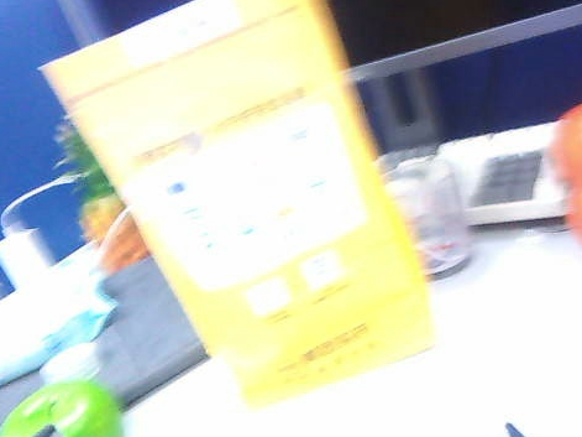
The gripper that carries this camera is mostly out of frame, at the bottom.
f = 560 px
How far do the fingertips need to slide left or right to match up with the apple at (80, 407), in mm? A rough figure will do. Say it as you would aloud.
one hundred sixty-six millimetres left
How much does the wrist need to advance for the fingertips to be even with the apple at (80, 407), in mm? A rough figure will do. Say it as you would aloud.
one hundred ninety-two millimetres
